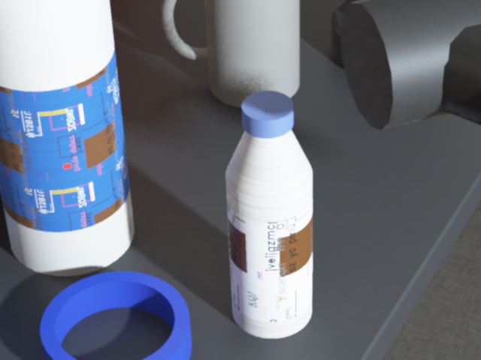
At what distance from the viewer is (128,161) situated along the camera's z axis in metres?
0.998

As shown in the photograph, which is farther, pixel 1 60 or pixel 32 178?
pixel 32 178

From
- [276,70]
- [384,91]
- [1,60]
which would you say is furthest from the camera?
[276,70]

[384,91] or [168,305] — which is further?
[168,305]

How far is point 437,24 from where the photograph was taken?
66.0cm

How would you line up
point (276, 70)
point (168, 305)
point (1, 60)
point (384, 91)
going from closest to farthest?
point (384, 91) < point (1, 60) < point (168, 305) < point (276, 70)

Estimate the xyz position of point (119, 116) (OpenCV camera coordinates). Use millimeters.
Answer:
(-79, -42, 863)

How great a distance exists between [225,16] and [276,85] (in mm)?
75

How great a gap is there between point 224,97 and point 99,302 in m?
0.248

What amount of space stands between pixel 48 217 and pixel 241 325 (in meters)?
0.146

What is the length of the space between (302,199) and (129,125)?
282 mm

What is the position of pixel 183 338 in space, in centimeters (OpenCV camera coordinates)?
(-3.5, 9.9, 81.7)

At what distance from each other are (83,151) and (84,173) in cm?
1.8

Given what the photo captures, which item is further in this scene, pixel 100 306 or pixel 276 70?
pixel 276 70

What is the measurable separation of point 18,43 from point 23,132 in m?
0.067

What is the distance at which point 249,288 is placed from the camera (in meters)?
0.826

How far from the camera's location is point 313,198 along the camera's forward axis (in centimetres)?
95.7

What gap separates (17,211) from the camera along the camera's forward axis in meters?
0.877

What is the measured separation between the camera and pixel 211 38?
1028 millimetres

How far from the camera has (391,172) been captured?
0.977m

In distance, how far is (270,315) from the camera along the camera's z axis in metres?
0.835

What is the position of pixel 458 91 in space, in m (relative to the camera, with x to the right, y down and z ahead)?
(0.110, -0.044, 0.659)

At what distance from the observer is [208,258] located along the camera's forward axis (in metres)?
0.910
